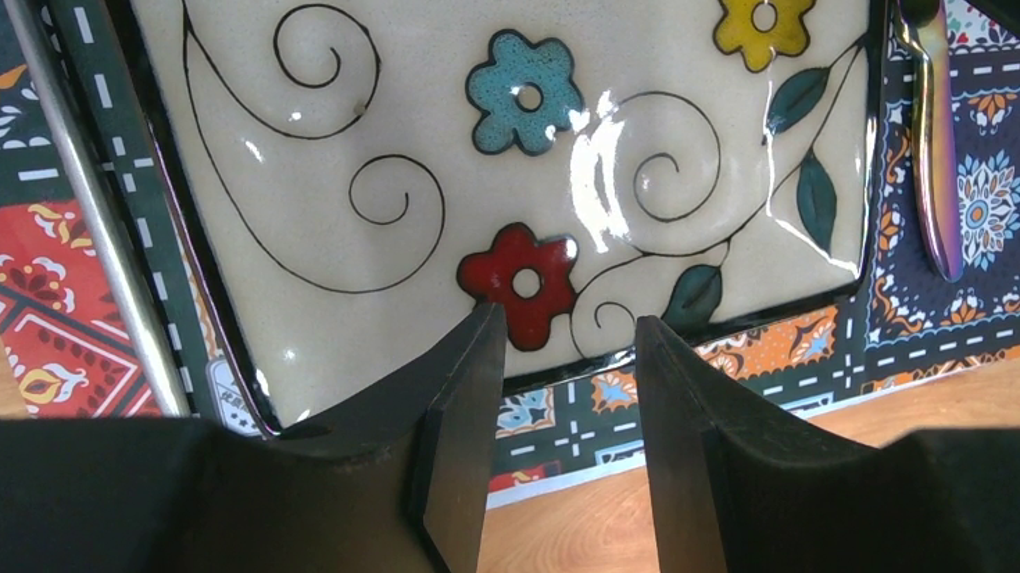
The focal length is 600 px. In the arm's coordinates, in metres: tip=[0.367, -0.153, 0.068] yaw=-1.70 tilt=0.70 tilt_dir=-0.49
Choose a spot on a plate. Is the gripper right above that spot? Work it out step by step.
Plate: at (523, 110)
Going straight down, the gripper lands at: (530, 276)
Error right in the image ≈ -0.002 m
Error up in the image ≈ 0.050 m
Image right, in the arm's axes = (cos(yaw), sin(yaw)) = (cos(-1.70), sin(-1.70)) = (-0.129, -0.992)
Image up, in the arm's axes = (-sin(yaw), cos(yaw)) = (0.992, -0.129)
Move = error right × image right + error up × image up = -0.002 × (-0.129, -0.992) + 0.050 × (0.992, -0.129) = (0.050, -0.004) m
Target = tip + move = (0.367, -0.153) + (0.050, -0.004) = (0.417, -0.157) m
Distance to move = √(0.050² + (-0.004)²) = 0.050 m
Lined up (within 0.02 m)? 0.050 ≥ 0.02, so no
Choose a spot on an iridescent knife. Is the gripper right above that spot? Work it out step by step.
Iridescent knife: at (920, 20)
Going straight down, the gripper lands at: (530, 276)
Error right in the image ≈ 0.138 m
Error up in the image ≈ 0.084 m
Image right, in the arm's axes = (cos(yaw), sin(yaw)) = (cos(-1.70), sin(-1.70)) = (-0.129, -0.992)
Image up, in the arm's axes = (-sin(yaw), cos(yaw)) = (0.992, -0.129)
Move = error right × image right + error up × image up = 0.138 × (-0.129, -0.992) + 0.084 × (0.992, -0.129) = (0.066, -0.148) m
Target = tip + move = (0.367, -0.153) + (0.066, -0.148) = (0.433, -0.301) m
Distance to move = √(0.066² + (-0.148)²) = 0.162 m
Lined up (within 0.02 m)? 0.162 ≥ 0.02, so no
